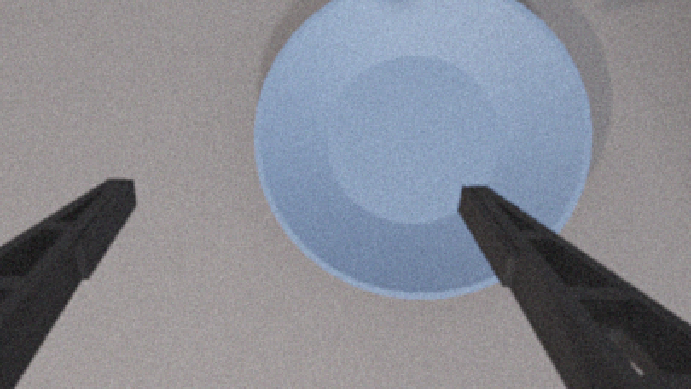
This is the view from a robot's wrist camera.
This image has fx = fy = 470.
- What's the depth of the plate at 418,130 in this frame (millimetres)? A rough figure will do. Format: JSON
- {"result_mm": 249}
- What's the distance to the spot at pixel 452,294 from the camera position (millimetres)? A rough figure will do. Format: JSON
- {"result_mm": 224}
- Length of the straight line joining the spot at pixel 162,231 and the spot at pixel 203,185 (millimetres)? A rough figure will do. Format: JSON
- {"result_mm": 36}
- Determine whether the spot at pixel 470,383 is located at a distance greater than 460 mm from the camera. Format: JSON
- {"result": false}
